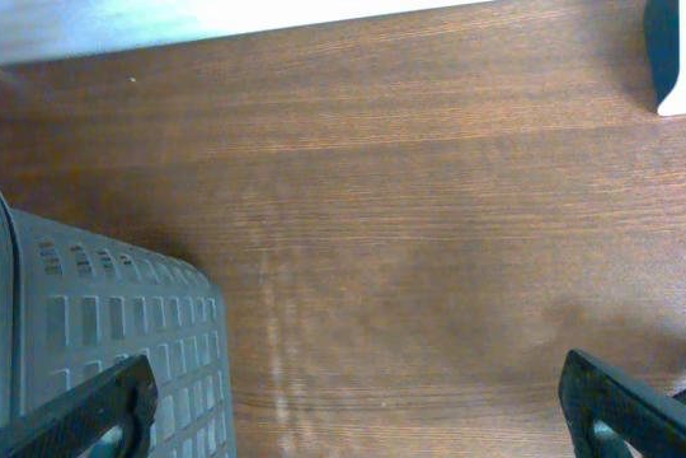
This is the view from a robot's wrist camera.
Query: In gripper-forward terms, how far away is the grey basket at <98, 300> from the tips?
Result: 0.129 m
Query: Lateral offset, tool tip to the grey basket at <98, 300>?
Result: left 0.156 m
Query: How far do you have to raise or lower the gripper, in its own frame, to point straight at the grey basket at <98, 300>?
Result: down 0.073 m
